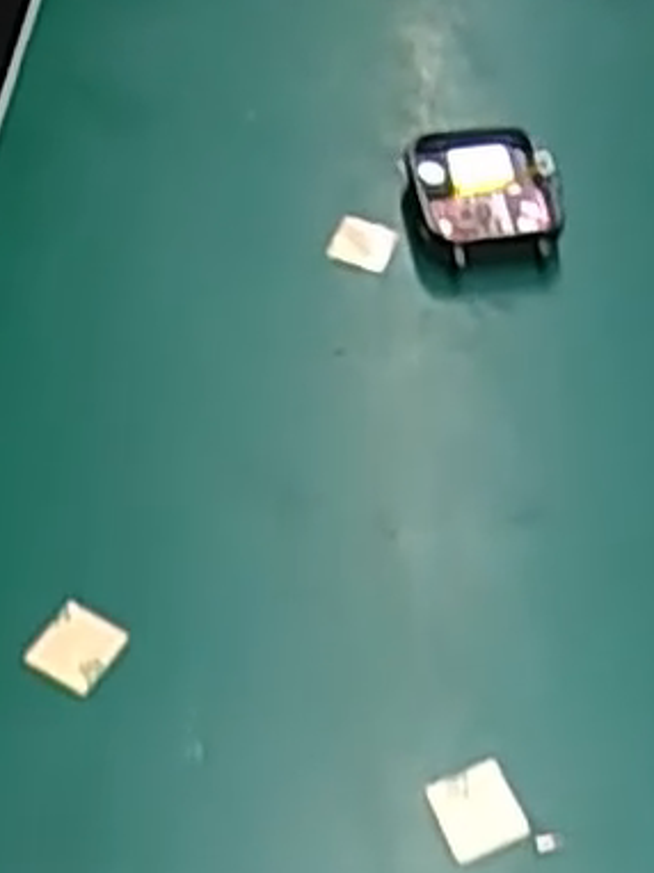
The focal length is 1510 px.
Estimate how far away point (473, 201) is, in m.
0.393
